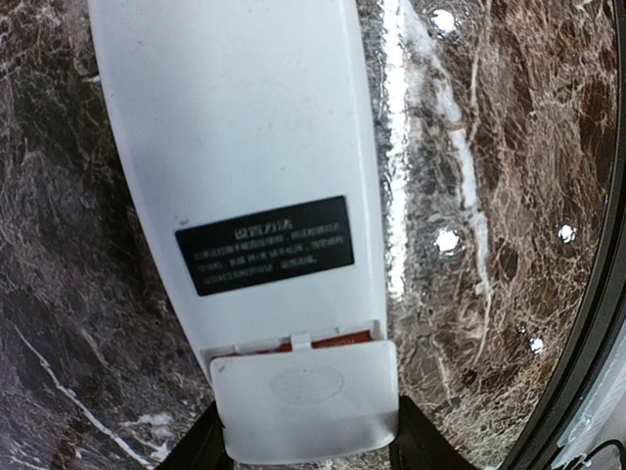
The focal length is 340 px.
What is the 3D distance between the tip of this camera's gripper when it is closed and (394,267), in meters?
0.05

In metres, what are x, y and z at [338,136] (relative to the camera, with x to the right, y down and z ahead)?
(0.007, -0.020, 0.065)

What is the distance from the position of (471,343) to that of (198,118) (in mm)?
121

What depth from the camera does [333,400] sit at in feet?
0.26

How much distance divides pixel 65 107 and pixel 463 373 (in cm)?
16.9

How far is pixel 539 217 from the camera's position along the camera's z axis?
0.10 meters

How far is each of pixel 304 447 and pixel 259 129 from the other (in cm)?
7.9

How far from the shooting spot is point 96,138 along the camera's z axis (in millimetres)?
75

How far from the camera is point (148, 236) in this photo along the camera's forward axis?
2.73 inches

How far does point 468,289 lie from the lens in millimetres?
105

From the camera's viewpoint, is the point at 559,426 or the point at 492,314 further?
the point at 559,426

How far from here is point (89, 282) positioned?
0.295 feet

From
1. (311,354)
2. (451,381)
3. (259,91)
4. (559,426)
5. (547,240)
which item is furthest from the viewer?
(559,426)

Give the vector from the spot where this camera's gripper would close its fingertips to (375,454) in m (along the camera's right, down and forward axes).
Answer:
(0.032, 0.053, 0.045)

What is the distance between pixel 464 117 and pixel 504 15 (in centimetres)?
3.7

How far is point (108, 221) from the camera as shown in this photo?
3.30 inches

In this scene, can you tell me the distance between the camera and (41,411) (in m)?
0.11

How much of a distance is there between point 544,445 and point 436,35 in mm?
275

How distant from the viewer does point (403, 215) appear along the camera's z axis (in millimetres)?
92

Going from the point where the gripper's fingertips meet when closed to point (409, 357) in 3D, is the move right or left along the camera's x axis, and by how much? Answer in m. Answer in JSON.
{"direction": "right", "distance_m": 0.036}

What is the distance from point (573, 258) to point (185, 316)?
0.14 metres

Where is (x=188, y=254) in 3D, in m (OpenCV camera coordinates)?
(-0.026, 0.004, 0.071)

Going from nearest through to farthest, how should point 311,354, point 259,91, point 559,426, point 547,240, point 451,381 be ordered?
point 259,91 < point 311,354 < point 547,240 < point 451,381 < point 559,426

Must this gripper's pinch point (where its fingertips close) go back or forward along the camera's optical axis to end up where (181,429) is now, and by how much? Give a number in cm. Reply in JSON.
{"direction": "forward", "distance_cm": 2.6}

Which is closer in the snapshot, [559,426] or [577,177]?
[577,177]

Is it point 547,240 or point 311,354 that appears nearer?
point 311,354

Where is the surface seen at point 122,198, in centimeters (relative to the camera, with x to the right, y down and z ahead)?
(-5.0, -1.0, 8.2)
